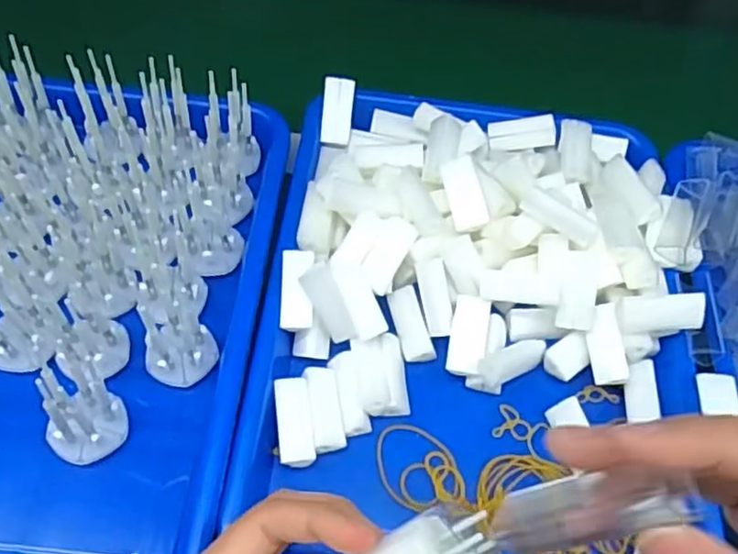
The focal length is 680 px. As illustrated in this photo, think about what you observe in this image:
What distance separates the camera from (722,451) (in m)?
0.16

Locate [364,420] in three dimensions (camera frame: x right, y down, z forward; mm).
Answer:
(-3, 79, 376)

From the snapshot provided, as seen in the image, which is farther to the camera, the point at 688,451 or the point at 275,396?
the point at 275,396

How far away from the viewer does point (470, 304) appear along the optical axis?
1.325 ft

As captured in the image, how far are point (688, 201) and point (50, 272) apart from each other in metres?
0.39

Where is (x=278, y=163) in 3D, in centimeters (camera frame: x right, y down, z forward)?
(-6.0, -7.5, 45.3)

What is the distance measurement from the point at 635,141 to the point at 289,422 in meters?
0.31

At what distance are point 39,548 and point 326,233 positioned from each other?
22.7cm

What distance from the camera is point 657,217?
0.42 metres

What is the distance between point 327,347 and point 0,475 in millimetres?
182

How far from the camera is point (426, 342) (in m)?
0.41

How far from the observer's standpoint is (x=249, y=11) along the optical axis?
967 mm

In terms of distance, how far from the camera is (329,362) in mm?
398

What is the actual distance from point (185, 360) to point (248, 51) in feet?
2.40

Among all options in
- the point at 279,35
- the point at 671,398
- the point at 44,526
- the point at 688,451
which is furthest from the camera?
the point at 279,35

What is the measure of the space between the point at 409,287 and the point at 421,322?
2.3 cm

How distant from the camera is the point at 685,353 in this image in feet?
1.28

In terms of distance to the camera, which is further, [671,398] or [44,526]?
[671,398]

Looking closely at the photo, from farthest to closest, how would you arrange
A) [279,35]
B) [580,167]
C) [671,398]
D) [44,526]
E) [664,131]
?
[664,131], [279,35], [580,167], [671,398], [44,526]

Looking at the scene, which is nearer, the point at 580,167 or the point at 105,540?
the point at 105,540

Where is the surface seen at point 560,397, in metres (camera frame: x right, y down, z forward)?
(0.111, 0.070, 0.396)

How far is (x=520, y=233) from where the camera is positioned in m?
0.41

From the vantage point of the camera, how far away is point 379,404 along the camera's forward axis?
0.37m
